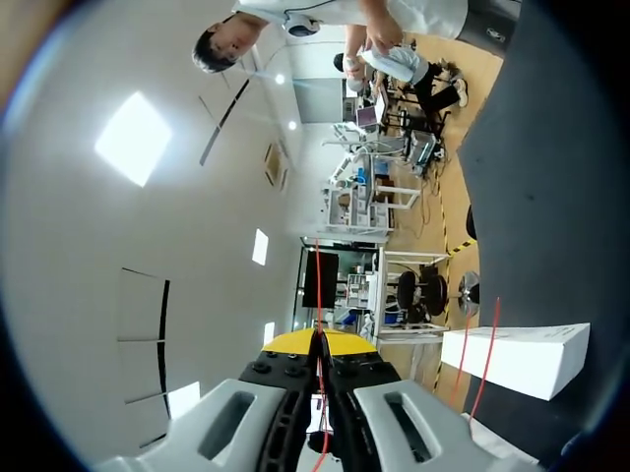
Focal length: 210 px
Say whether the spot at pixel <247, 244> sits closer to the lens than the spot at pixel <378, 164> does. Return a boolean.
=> true
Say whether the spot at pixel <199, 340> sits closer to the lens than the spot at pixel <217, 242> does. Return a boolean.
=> true
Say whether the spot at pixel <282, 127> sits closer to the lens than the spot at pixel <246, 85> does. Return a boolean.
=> false
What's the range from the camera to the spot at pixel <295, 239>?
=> The depth is 5.83 m.
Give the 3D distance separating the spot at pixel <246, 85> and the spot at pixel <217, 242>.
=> My estimate is 2.44 m.
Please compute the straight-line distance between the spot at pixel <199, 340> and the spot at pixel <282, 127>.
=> About 4.28 m, straight-line.
